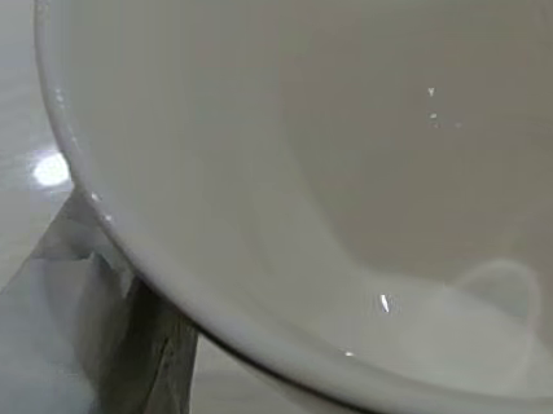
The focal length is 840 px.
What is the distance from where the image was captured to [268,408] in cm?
22.8

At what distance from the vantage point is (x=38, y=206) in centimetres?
28.6

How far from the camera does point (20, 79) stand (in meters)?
0.316

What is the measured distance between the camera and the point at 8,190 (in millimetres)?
292

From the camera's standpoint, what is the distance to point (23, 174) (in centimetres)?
29.3
